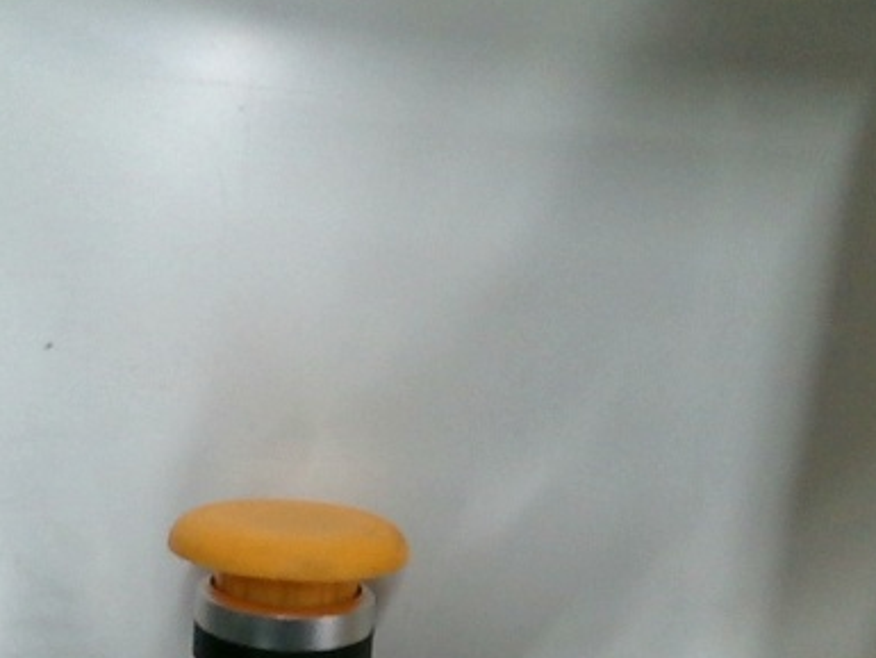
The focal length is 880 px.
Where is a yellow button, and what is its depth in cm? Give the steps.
Location: (281, 554)
Endpoints: (168, 544), (402, 566)
Size in pixels = sqrt((402 - 168)**2 + (566 - 544)**2) = 235 px
Physical size ~ 3.9 cm
Depth = focal length * physical size / size in pixels = 880 * 3.9 / 235 = 14.6 cm
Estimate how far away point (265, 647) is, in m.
0.138
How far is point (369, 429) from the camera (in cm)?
16.5
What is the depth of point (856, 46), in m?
0.153
